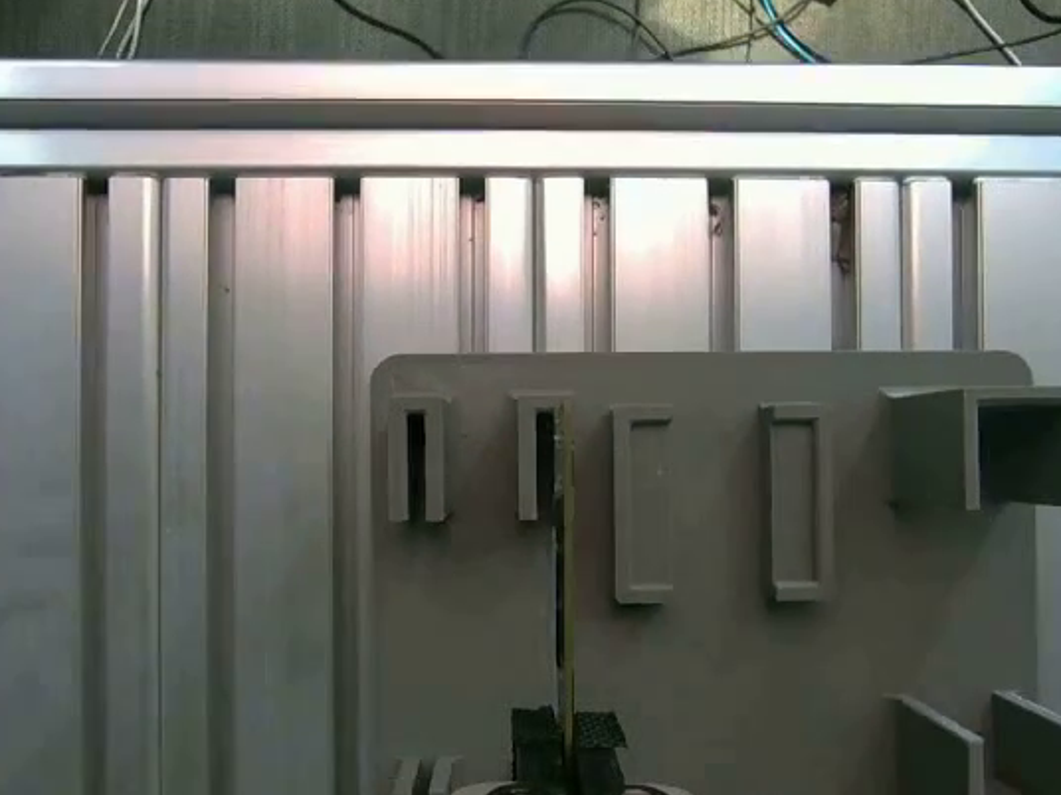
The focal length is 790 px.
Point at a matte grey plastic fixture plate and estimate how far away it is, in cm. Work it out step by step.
Location: (763, 598)
Edge pixels: (372, 580), (1033, 594)
Span in the image = √((1033 − 372)² + (594 − 580)²) = 661 px
True span ≈ 20.6 cm
Distance = focal length × true span ÷ span in the image = 790 × 20.6 ÷ 661 = 24.6 cm
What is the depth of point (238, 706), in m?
0.24
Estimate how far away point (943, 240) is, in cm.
25.1
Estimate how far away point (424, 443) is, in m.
0.23
